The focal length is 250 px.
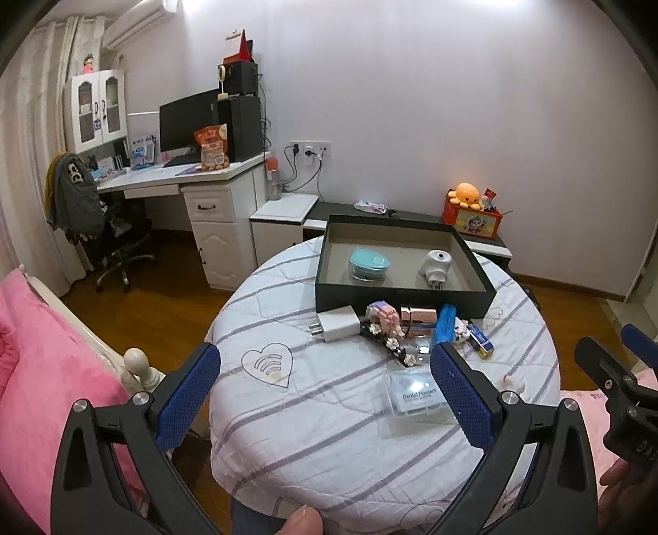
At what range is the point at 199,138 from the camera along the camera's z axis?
99.4 centimetres

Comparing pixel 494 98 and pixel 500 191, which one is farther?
pixel 500 191

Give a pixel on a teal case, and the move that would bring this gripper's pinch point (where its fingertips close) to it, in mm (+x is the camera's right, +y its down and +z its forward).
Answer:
(367, 264), offset (73, -45, 280)

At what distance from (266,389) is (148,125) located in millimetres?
2249

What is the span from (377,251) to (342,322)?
0.23m

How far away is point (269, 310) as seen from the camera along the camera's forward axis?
367 mm

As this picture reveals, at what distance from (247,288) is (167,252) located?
1.85 meters

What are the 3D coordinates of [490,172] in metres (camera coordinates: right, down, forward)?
(1.031, -0.604, 1.219)

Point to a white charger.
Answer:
(338, 324)

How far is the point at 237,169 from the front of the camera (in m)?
1.10

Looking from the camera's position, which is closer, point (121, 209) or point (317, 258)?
point (317, 258)

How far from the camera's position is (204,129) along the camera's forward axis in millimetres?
980

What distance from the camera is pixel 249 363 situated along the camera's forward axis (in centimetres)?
29.0

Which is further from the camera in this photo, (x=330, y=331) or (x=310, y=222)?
(x=310, y=222)

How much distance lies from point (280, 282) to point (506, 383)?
14.46 inches

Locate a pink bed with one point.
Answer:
[45,371]

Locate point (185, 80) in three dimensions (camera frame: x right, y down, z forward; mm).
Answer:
(-968, -1344, 1211)

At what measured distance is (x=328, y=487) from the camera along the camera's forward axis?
0.17m

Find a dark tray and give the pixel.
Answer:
(329, 292)

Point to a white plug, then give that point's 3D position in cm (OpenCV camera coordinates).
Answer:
(436, 268), at (19.1, -0.5, 39.8)

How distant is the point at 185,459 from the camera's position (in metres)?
0.64

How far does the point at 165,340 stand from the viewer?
3.717 feet
